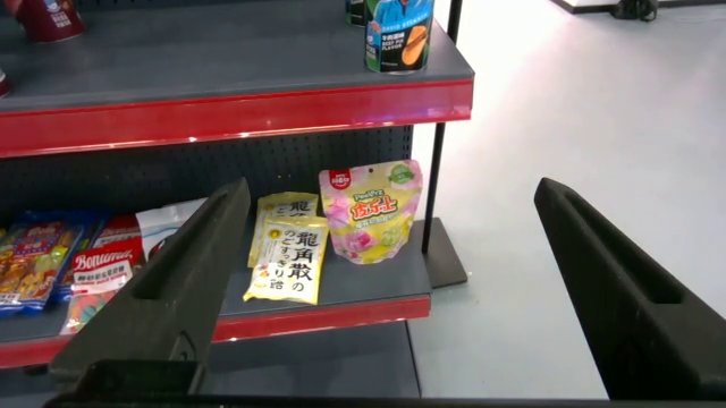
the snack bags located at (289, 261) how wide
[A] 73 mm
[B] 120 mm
[B]
